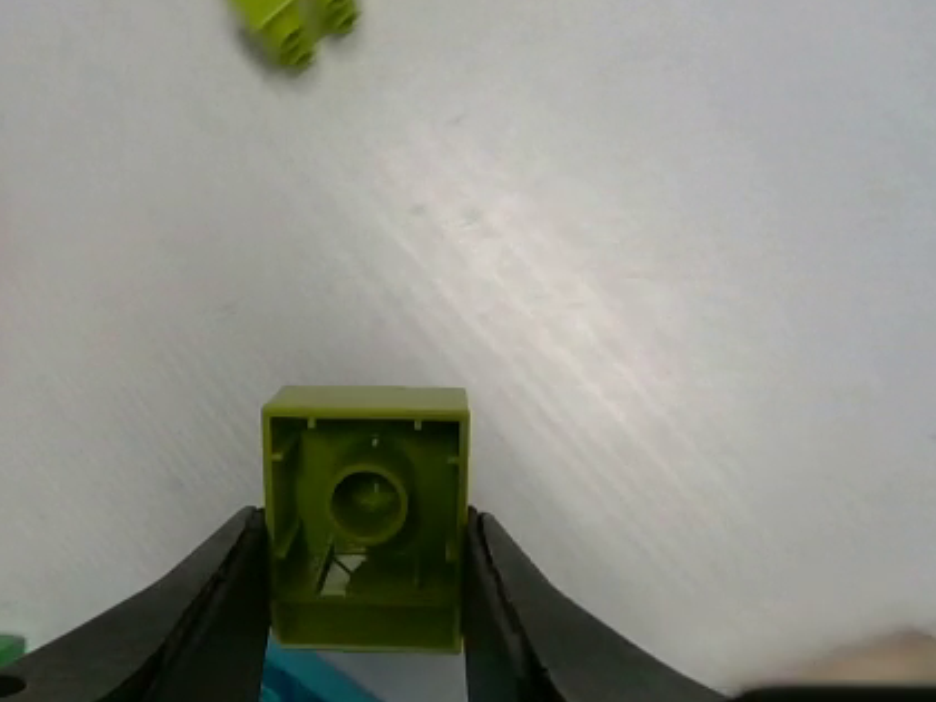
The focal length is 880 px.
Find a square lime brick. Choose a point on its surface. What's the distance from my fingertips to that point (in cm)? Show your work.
Where the fingertips would meet: pixel (369, 531), depth ≈ 14.9 cm
Square lime brick: pixel (364, 464), depth ≈ 13.4 cm
Ahead = object depth - fingertip depth = 13.4 - 14.9 = -1.5 cm
Right of the fingertips ≈ 0.0 cm
Down from the fingertips ≈ -1.2 cm
Distance = sqrt(ahead^2 + right^2 + down^2) = sqrt((-1.5)^2 + 0.0^2 + (-1.2)^2) = 1.9 cm
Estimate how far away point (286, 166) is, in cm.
26.5
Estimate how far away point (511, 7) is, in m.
0.257
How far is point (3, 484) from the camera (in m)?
0.276
